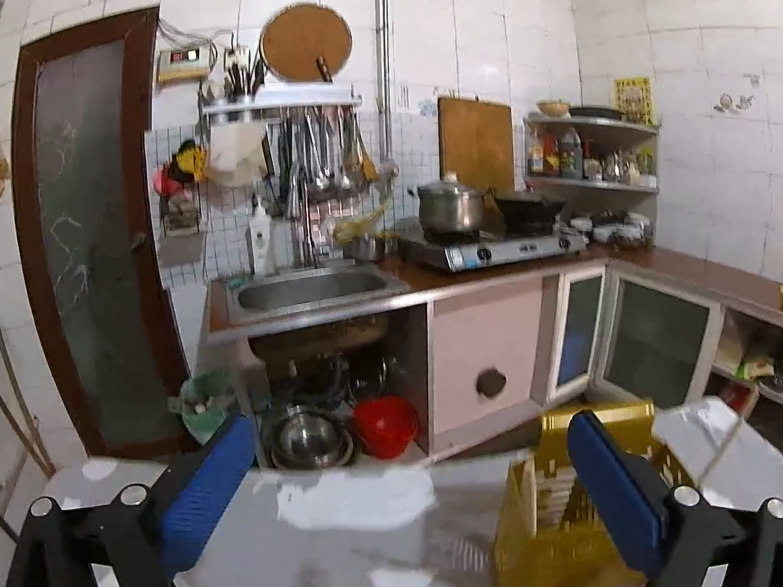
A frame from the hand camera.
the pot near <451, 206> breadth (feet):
0.8
